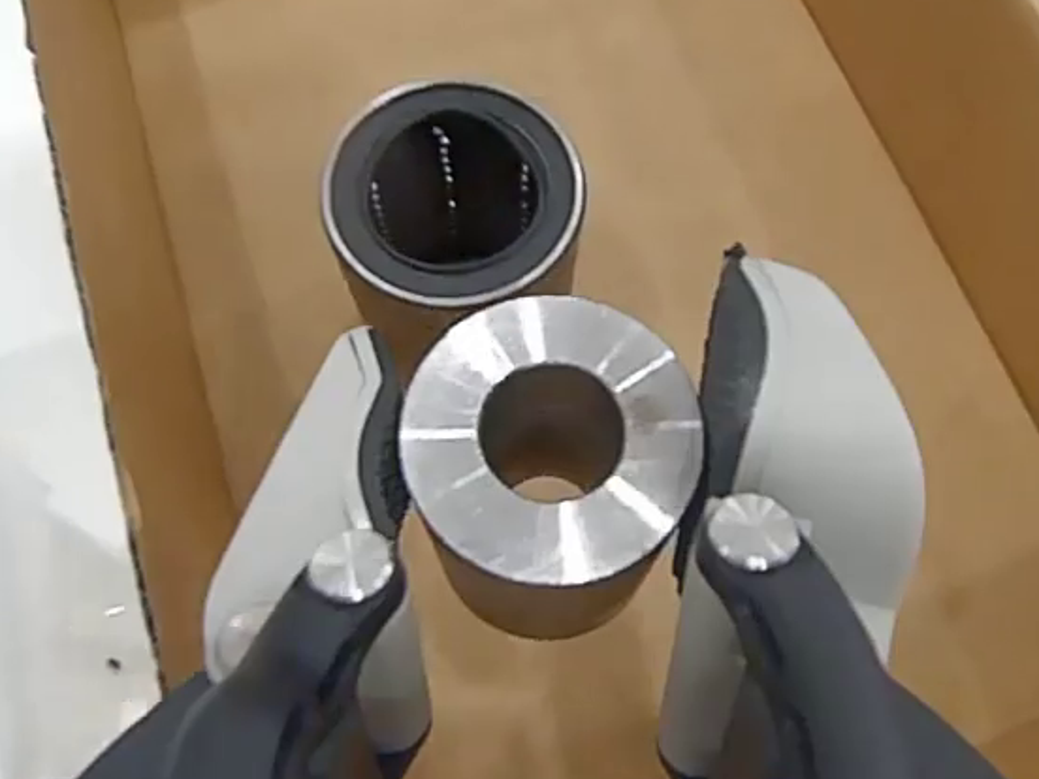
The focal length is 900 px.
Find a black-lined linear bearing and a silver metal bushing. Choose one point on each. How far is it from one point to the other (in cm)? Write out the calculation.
Black-lined linear bearing: pixel (448, 206), depth ≈ 19.2 cm
Silver metal bushing: pixel (548, 535), depth ≈ 10.4 cm
Gap in the image plane ≈ 5.6 cm
Depth gap = 19.2 − 10.4 = 8.8 cm
Total distance = √(gap in the image plane² + depth gap²) = √(5.6² + 8.8²) = 10.4 cm
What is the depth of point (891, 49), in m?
0.243
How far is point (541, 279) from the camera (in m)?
0.169
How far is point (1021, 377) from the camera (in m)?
0.233
